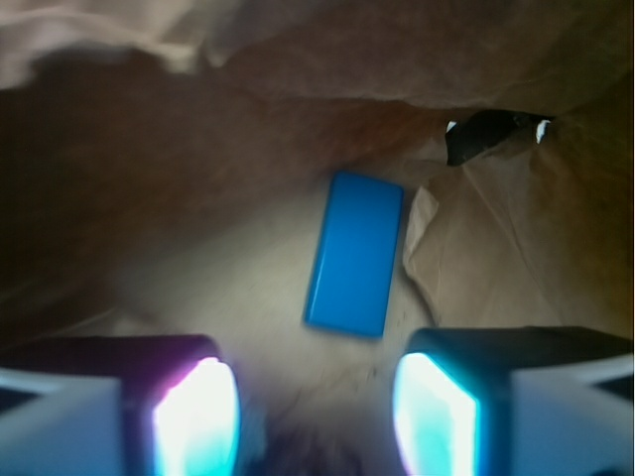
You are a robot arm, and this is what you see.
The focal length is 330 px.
distance camera to the spot at pixel (x=456, y=96): 4 inches.
nearer of the spot at pixel (x=573, y=223) and the spot at pixel (x=625, y=122): The spot at pixel (x=625, y=122).
dist the spot at pixel (x=573, y=223) to the spot at pixel (x=625, y=122): 2 inches.
point-to-point distance the spot at pixel (x=515, y=168)–the spot at pixel (x=328, y=220): 3 inches.
